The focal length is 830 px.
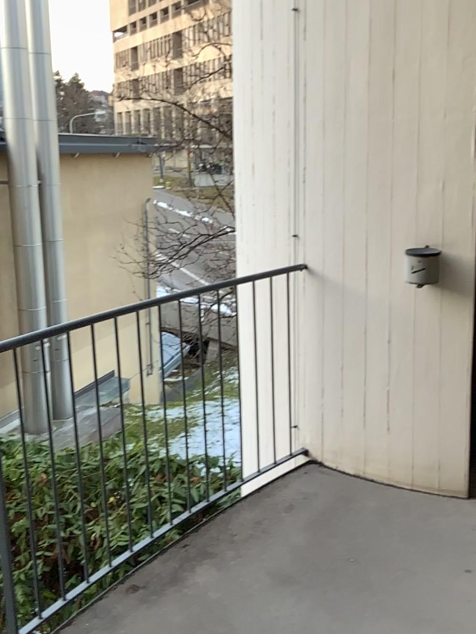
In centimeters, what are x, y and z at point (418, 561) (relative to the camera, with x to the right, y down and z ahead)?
(70, 95, 321)

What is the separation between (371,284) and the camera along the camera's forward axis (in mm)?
3830

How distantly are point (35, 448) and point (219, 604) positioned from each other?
850 millimetres

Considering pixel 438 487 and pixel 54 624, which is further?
pixel 438 487

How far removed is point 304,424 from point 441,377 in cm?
82

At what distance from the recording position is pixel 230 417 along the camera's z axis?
3.79m

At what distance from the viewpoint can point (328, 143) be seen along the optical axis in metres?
3.84

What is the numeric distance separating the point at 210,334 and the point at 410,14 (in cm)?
163

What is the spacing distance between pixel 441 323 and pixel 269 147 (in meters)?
1.23

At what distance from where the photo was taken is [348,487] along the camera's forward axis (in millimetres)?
3929

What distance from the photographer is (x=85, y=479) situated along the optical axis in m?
3.04

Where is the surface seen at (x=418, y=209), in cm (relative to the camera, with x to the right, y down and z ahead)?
(80, -48, 364)

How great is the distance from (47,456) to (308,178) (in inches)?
73.5

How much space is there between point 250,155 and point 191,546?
1984 mm

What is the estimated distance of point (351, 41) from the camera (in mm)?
3660

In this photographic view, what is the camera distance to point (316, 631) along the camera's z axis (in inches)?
110

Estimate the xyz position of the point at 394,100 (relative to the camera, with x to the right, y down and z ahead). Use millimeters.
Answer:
(689, -952, 3593)

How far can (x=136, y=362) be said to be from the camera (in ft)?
10.8

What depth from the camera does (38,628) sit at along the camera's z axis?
278cm
